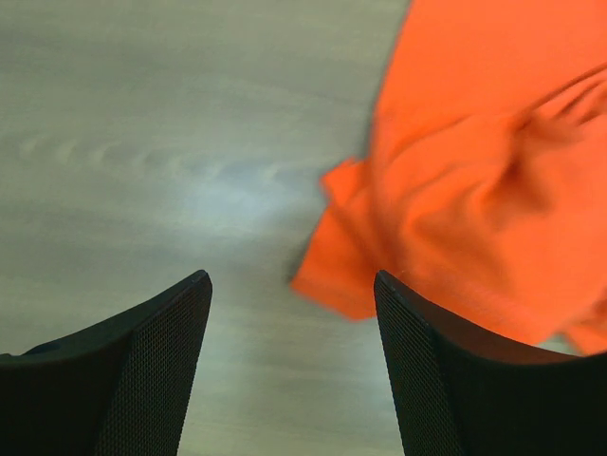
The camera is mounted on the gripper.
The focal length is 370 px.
Looking at the spot at pixel [425, 311] and the orange t-shirt located at [474, 161], what sits nearer the lens is the spot at pixel [425, 311].
Looking at the spot at pixel [568, 297] and the spot at pixel [228, 366], what sits nearer the lens is the spot at pixel [568, 297].
Looking at the spot at pixel [203, 19] and the spot at pixel [571, 158], what sits nearer the lens is the spot at pixel [571, 158].
The 3D distance between the spot at pixel [228, 366] and the spot at pixel [112, 47] comes to 22.5cm.
From the viewpoint of this photo, the spot at pixel [418, 128] is 24.9cm away.
The spot at pixel [112, 47] has a depth from the camera of 24.3cm.
